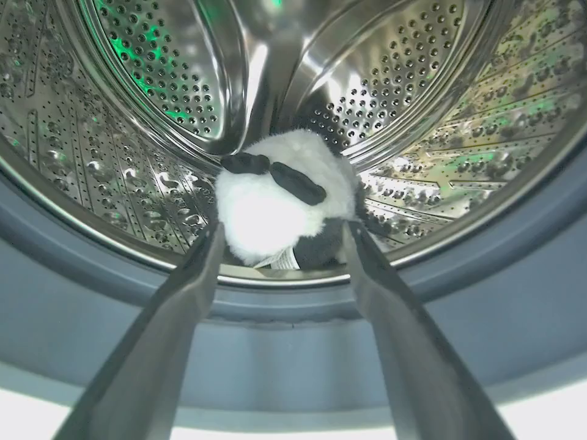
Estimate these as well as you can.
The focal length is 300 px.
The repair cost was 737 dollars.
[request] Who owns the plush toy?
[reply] Can't tell from the photo
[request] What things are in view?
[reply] A black and white plush toy, a perforated metal washing machine drum, a grey door seal and two gripper fingers.
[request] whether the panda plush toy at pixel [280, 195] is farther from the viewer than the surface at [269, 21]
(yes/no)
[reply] No.
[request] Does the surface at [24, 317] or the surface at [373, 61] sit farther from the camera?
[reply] surface at [373, 61]
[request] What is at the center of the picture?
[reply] A black and white plush toy
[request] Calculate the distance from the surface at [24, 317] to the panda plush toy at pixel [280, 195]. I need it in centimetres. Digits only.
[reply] 17.5
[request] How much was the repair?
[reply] 737 dollars
